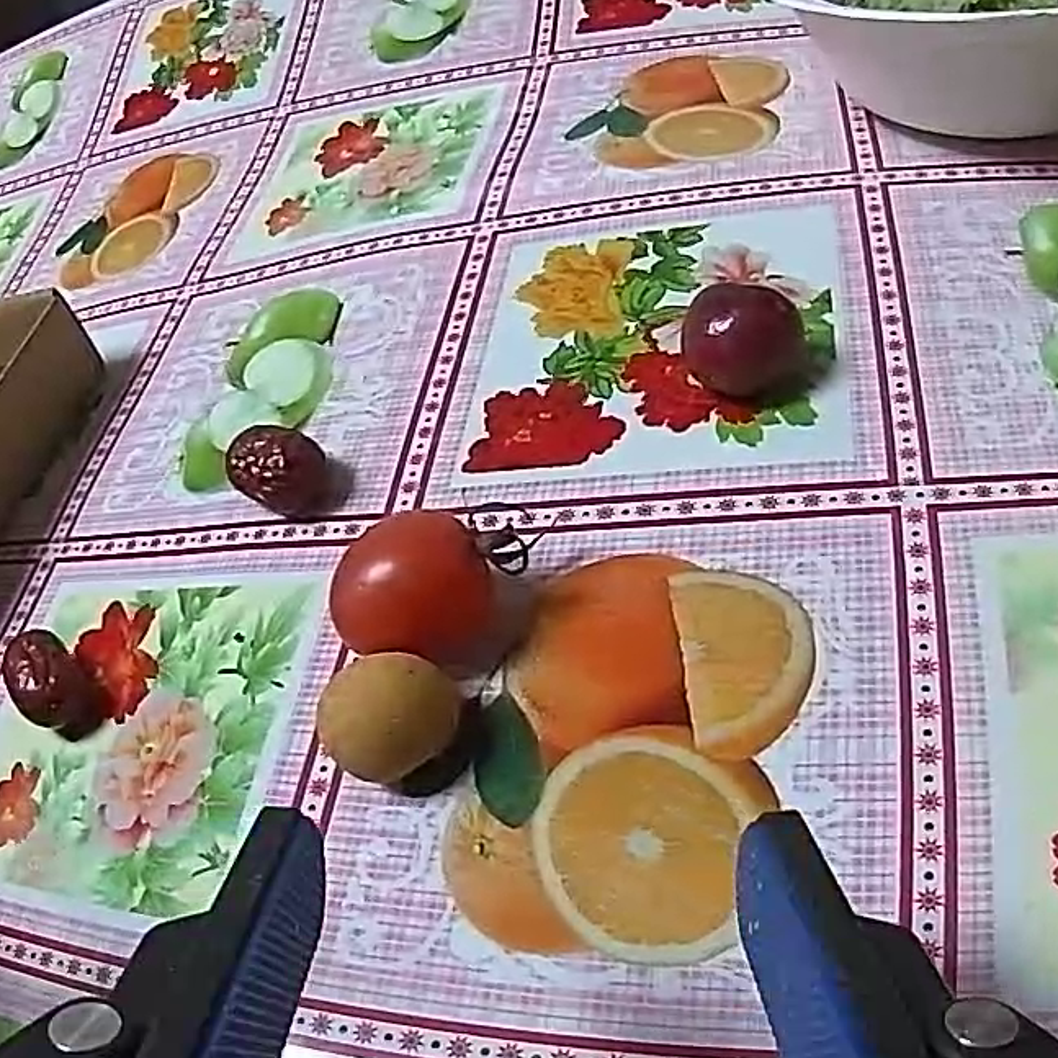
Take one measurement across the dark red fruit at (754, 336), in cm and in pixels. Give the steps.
Physical size: about 3.1 cm
Endpoints: (683, 363), (803, 319)
Size in pixels = sqrt((803 - 683)^2 + (363 - 319)^2) = 128 px
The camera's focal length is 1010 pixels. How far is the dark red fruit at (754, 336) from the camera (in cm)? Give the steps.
Depth = focal length * physical size / size in pixels = 1010 * 3.1 / 128 = 24.5 cm
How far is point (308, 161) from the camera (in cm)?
38.8
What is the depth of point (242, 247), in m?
0.364
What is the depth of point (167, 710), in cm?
23.6
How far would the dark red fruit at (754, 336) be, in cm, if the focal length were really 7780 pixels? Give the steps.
Depth = focal length * physical size / size in pixels = 7780 * 3.1 / 128 = 188.4 cm
